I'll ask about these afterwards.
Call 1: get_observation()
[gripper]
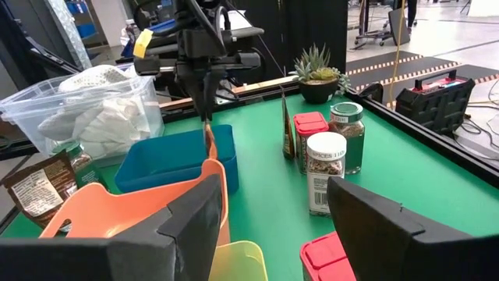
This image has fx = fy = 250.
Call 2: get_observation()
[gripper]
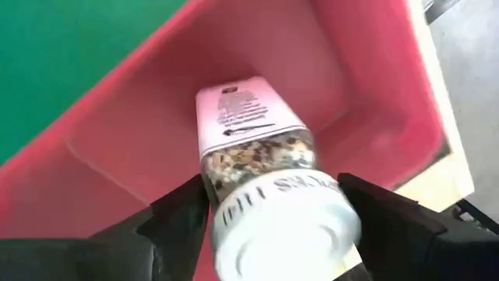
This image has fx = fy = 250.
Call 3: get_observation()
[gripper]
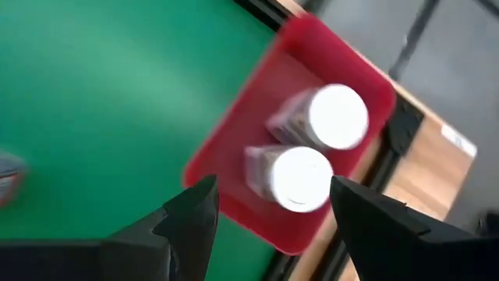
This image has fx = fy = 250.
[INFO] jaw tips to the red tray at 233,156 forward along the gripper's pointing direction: 15.3 centimetres
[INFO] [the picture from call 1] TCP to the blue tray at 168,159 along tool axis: 34.8 centimetres
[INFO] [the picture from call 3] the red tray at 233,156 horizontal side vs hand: left
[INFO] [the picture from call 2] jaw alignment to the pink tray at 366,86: 6.1 centimetres right, then 3.3 centimetres up
